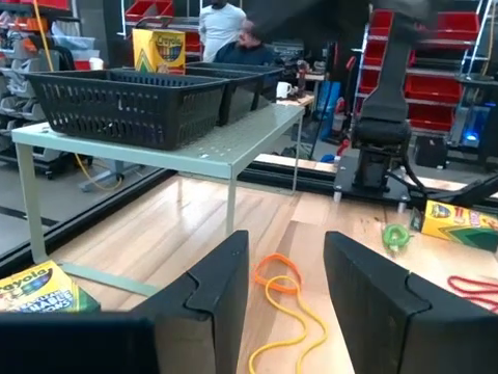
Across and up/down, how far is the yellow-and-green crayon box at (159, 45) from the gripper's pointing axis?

Left 125 millimeters, up 80 millimeters.

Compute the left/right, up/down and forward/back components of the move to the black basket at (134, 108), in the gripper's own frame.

Left 110 millimeters, up 25 millimeters, forward 177 millimeters.

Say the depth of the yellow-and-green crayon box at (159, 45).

Roughly 384 millimeters.

